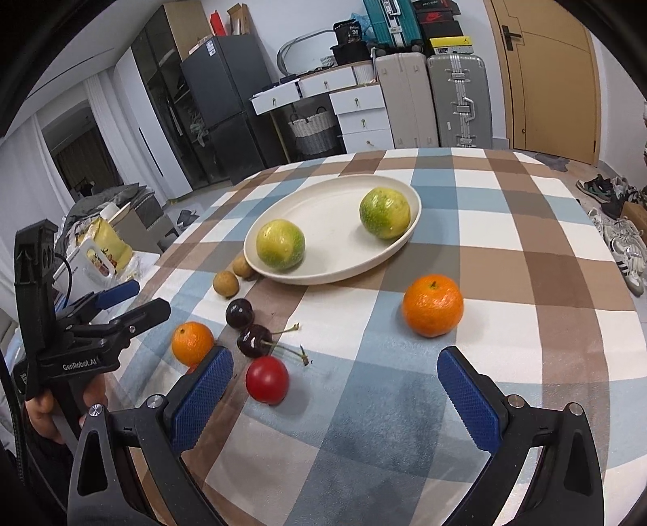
Compare the spot at pixel x=337, y=84 with the matt checked cloth at x=506, y=283: which one is closer to the camera?
Answer: Looks like the matt checked cloth at x=506, y=283.
What's the camera depth reading for the plate at x=334, y=276?
Answer: It's about 20.8 cm away.
Depth to the cherries at x=254, y=342, please.
Answer: Estimated at 18.6 cm.
Compare the depth of the spot at pixel x=140, y=294 and the tomato at x=267, y=379. Which is farther?
Answer: The more distant is the spot at pixel x=140, y=294.
Taking 300 cm as the threshold, is the spot at pixel x=371, y=119 beyond it from the camera? (yes/no)
Answer: No
Checking: how far is the spot at pixel x=282, y=259 from my camera right now?
Answer: 23.6 cm, roughly.
Give me the range from the camera to the spot at pixel x=275, y=102.
Answer: Looks like 152.2 cm.
